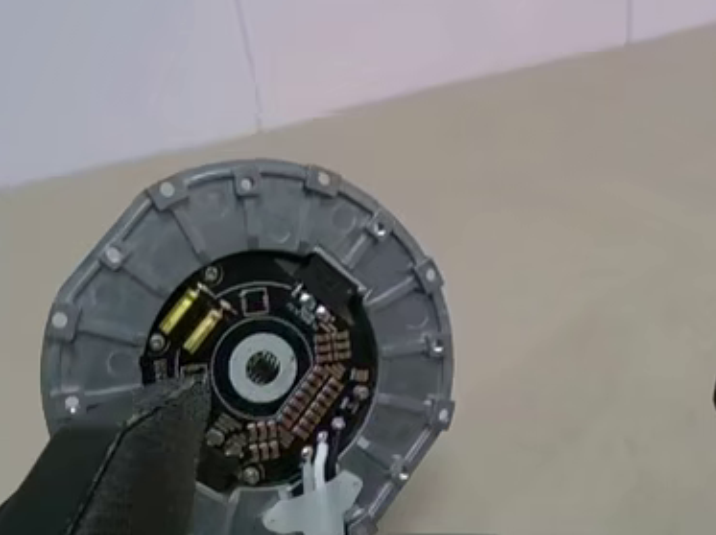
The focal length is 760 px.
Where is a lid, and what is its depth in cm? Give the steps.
Location: (260, 279)
Endpoints: (117, 220), (395, 494)
Size in the image = √((395 - 117)² + (494 - 220)²) = 390 px
Actual size ≈ 9.0 cm
Depth = focal length · actual size / size in the image = 760 · 9.0 / 390 = 17.5 cm
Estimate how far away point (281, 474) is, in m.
0.176
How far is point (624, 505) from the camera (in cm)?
22.1
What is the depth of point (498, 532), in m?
0.209
